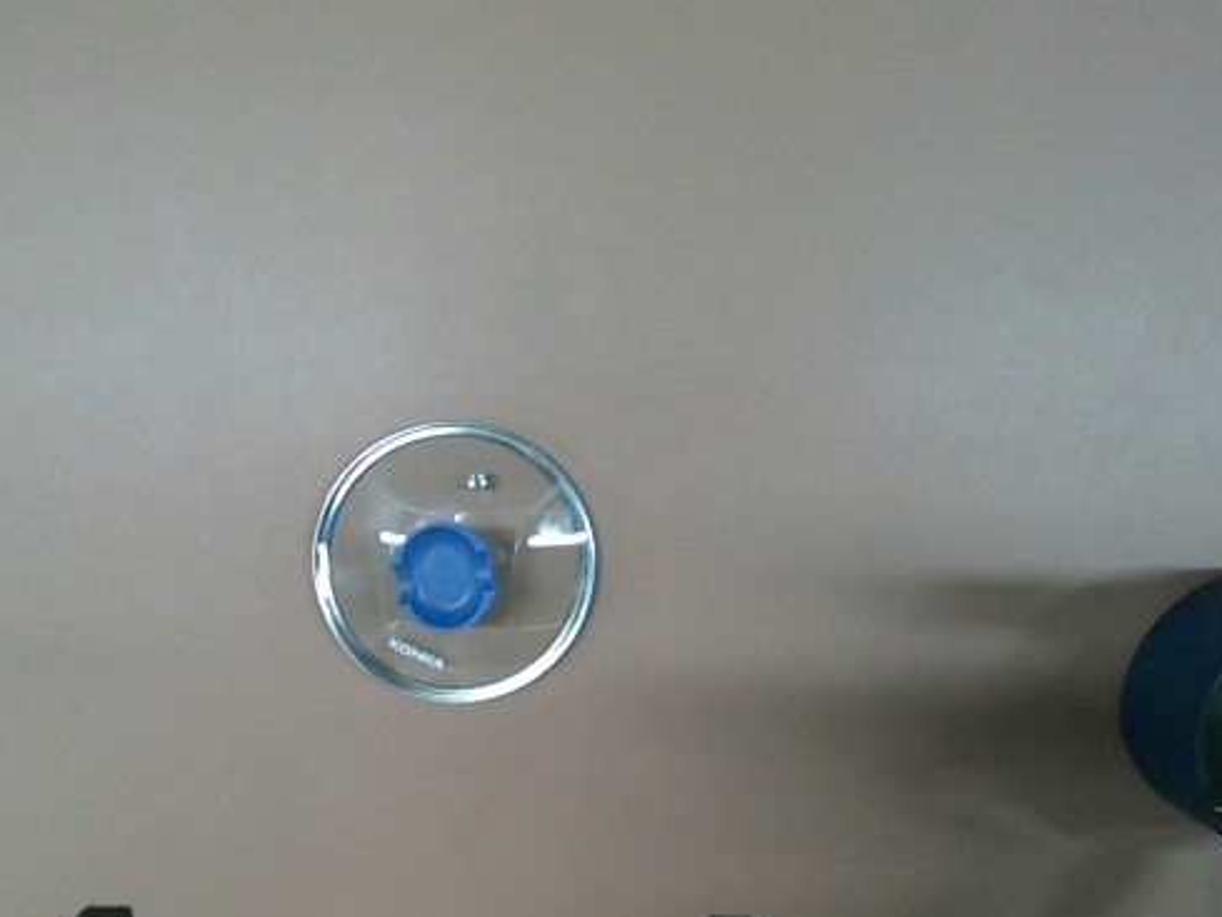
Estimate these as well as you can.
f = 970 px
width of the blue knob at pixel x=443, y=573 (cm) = 6
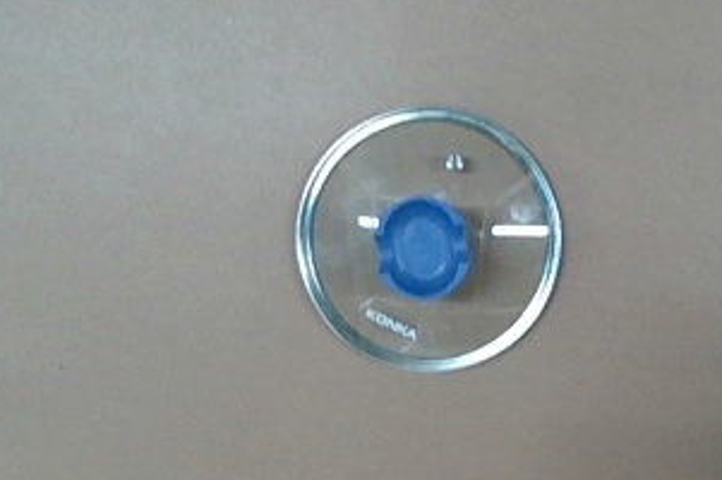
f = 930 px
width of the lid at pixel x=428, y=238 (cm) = 17
